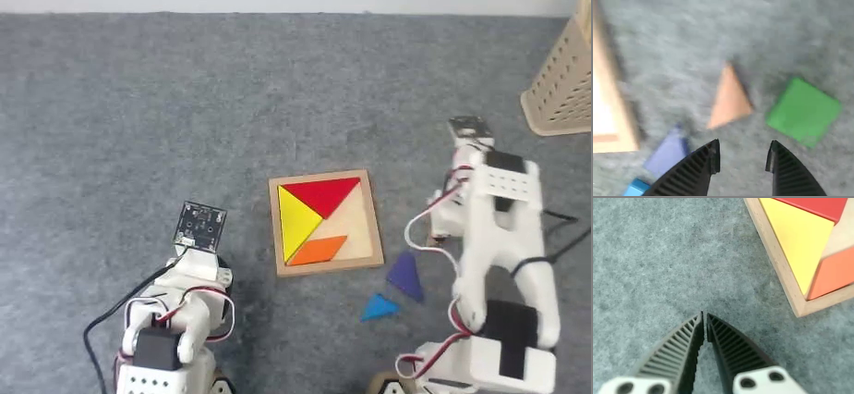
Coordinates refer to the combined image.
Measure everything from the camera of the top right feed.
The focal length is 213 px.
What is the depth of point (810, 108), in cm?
13.2
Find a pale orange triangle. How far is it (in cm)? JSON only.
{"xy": [729, 98], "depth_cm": 13.6}
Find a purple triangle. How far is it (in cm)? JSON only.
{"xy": [668, 152], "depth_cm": 15.6}
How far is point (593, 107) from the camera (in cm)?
14.7
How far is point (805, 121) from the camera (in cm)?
13.6
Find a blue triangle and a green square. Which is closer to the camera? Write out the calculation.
Blue triangle: pixel (631, 193), depth ~ 17.2 cm
Green square: pixel (803, 110), depth ~ 13.3 cm
Comparison: 13.3 < 17.2
Closer to the camera: green square
